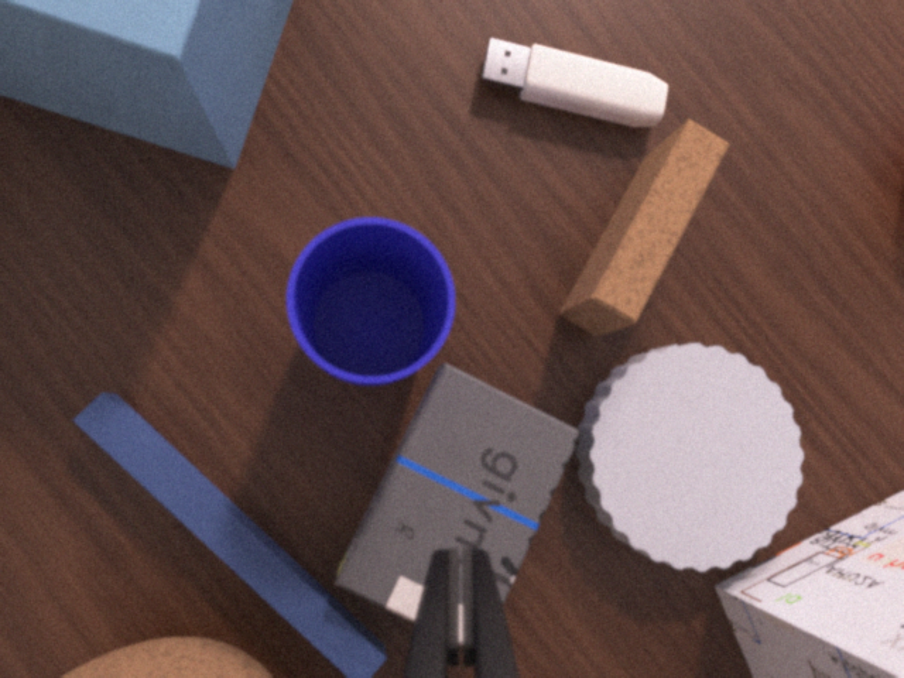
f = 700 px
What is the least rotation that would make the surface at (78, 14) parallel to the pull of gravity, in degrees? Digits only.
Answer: 89
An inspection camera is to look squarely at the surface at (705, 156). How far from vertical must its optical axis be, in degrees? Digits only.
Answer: 0
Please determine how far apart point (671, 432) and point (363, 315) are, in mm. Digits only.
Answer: 87
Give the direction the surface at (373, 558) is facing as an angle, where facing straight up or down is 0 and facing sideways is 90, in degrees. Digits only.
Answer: 0
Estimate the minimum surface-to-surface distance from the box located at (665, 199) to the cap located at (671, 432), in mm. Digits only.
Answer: 10
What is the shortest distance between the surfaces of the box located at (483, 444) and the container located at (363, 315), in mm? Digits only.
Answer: 5
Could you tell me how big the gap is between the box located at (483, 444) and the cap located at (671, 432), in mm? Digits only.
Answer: 4
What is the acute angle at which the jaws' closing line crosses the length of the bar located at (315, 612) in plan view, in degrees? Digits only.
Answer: 43
